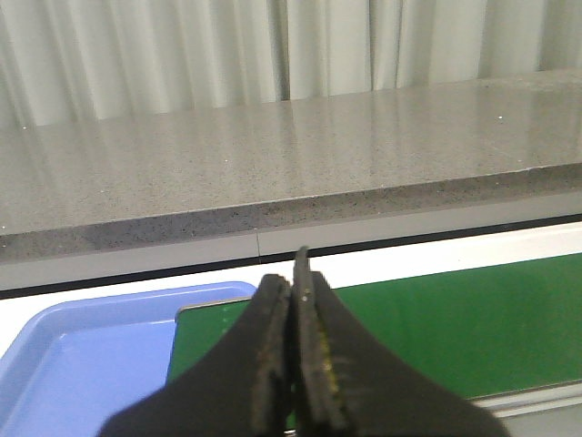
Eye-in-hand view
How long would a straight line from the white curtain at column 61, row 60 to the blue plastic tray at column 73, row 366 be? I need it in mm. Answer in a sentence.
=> I'd say 877 mm.
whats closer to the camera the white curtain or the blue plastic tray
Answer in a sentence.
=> The blue plastic tray sits closer.
